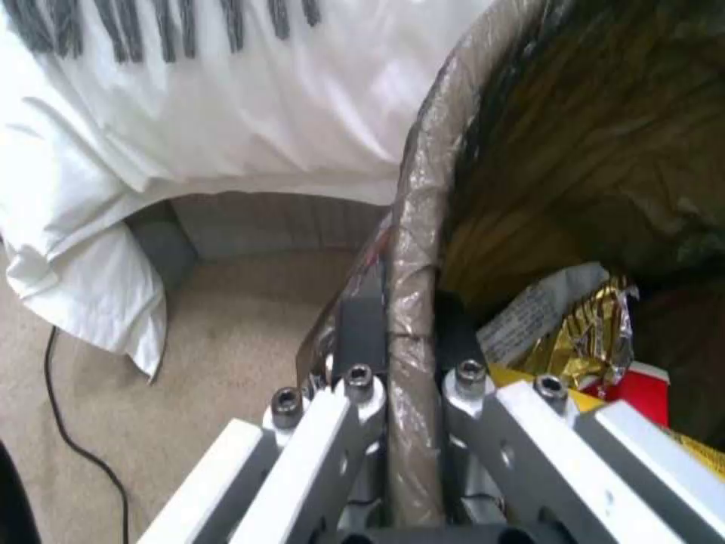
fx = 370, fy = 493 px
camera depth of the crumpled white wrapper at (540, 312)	9.6 inches
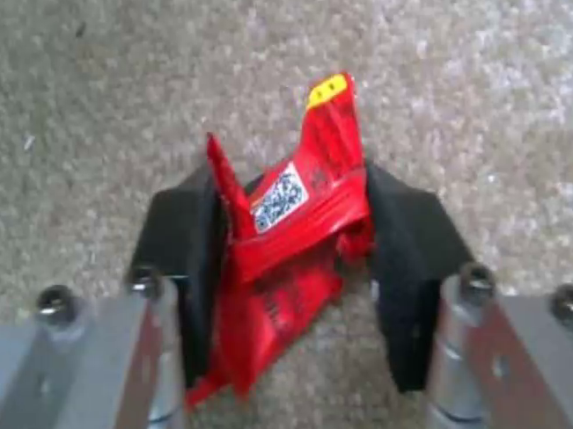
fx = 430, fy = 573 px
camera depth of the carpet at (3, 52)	5.1 inches
